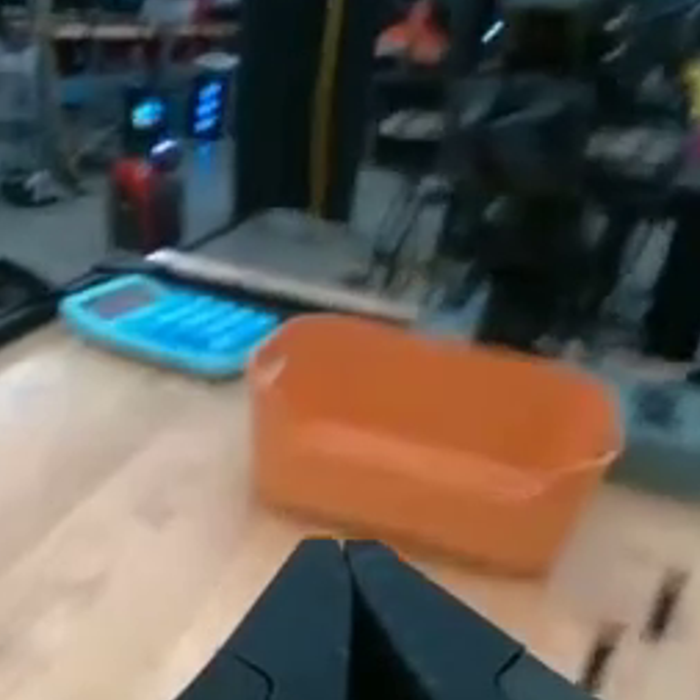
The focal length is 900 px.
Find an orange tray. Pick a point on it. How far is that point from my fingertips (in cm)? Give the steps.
Where the fingertips would meet: pixel (356, 584), depth: about 11.0 cm
Orange tray: pixel (441, 444), depth: about 59.5 cm
Ahead = object depth - fingertip depth = 59.5 - 11.0 = 48.5 cm
Right of the fingertips: about 10.1 cm
Down from the fingertips: about -0.8 cm
Straight-line distance = sqrt(ahead^2 + right^2 + down^2) = sqrt(48.5^2 + 10.1^2 + (-0.8)^2) = 49.5 cm
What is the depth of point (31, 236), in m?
3.86
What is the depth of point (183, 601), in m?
0.43
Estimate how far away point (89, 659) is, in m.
0.39
